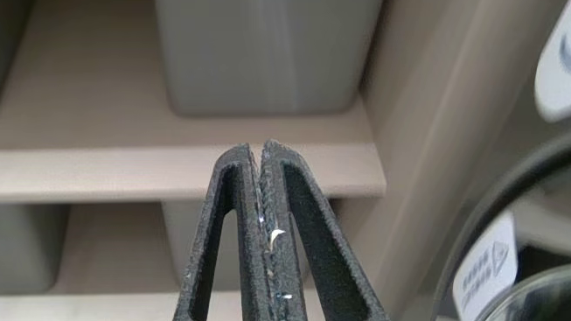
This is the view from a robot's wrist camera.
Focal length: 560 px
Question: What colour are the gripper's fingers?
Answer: Black or dark grey

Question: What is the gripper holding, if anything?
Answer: Nothing

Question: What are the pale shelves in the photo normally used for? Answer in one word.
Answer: Storage

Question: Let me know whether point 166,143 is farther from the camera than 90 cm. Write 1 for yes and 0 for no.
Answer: 0

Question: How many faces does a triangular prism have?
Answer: Five

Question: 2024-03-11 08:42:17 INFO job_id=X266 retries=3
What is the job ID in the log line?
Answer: X266

